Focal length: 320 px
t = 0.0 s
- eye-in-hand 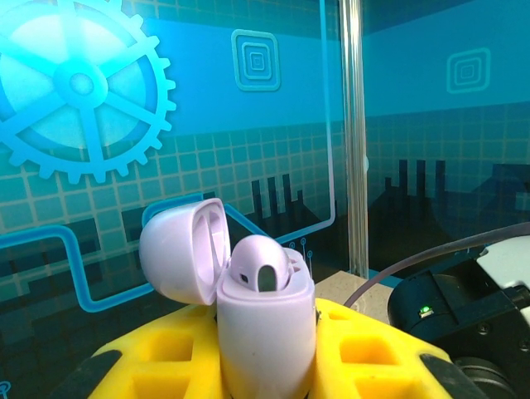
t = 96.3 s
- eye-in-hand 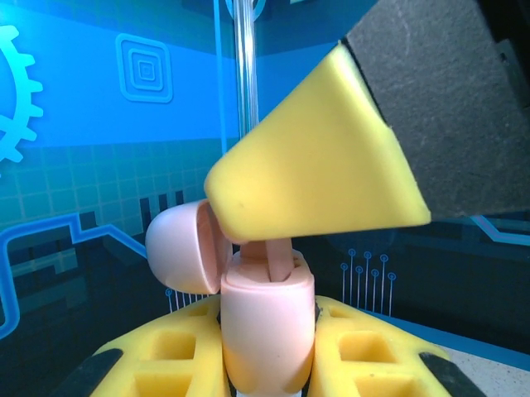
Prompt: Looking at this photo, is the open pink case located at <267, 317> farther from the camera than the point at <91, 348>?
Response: no

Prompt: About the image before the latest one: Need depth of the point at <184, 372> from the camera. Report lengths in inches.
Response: 2.4 inches

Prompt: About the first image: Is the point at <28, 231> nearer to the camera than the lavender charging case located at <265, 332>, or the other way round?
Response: the lavender charging case located at <265, 332>

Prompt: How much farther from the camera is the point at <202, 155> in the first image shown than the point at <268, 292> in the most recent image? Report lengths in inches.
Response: 21.2 inches

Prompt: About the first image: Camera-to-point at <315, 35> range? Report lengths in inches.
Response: 29.2 inches

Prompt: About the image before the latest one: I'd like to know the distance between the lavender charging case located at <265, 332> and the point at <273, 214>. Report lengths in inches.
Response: 26.0 inches

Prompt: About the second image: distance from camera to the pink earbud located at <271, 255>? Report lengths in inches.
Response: 2.8 inches

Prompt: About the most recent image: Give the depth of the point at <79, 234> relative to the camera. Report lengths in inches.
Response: 20.7 inches

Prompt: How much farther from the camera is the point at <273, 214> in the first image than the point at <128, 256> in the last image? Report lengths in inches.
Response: 4.7 inches

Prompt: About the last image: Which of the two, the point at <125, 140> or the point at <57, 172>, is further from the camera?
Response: the point at <125, 140>

